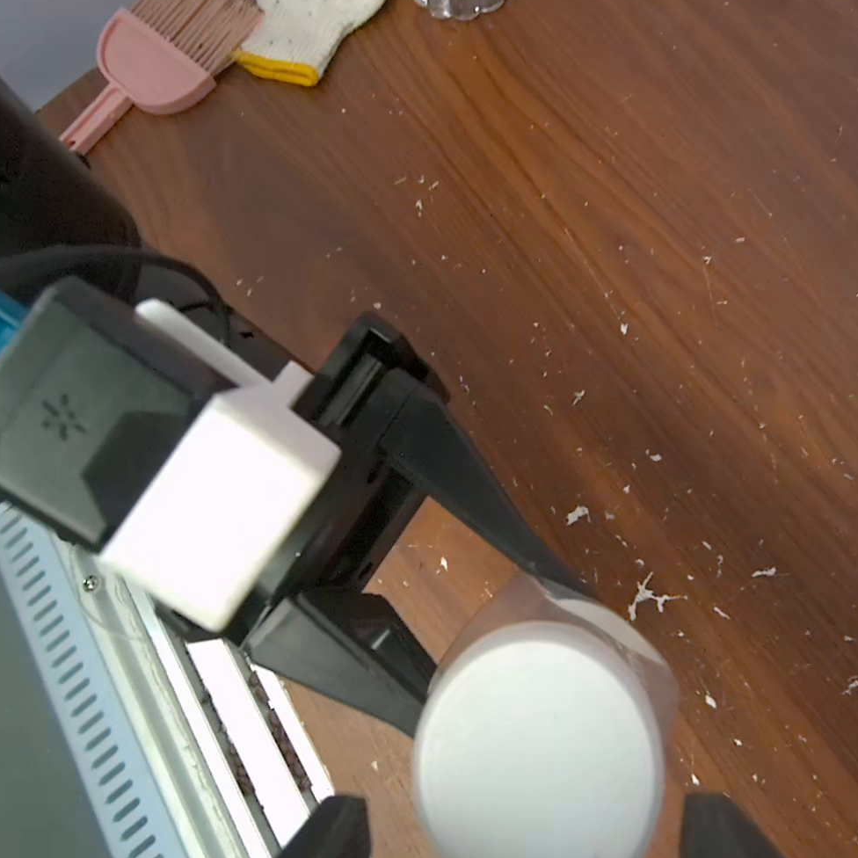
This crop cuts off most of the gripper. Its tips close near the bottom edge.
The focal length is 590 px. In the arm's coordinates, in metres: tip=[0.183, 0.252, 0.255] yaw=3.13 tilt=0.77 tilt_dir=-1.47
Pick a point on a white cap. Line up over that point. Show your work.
White cap: at (536, 759)
Where the gripper would land: (502, 827)
Error right in the picture ≈ 0.006 m
Error up in the picture ≈ 0.011 m
Picture right, in the arm's axes = (cos(yaw), sin(yaw)) = (cos(3.13), sin(3.13)) = (-1.000, 0.012)
Picture up, in the arm's axes = (-sin(yaw), cos(yaw)) = (-0.012, -1.000)
Move = error right × picture right + error up × picture up = 0.006 × (-1.000, 0.012) + 0.011 × (-0.012, -1.000) = (-0.006, -0.011) m
Goal = tip + move = (0.183, 0.252) + (-0.006, -0.011) = (0.177, 0.241) m
Length of the move = √((-0.006)² + (-0.011)²) = 0.013 m
Already lined up (within 0.02 m)? 0.013 < 0.02, so yes
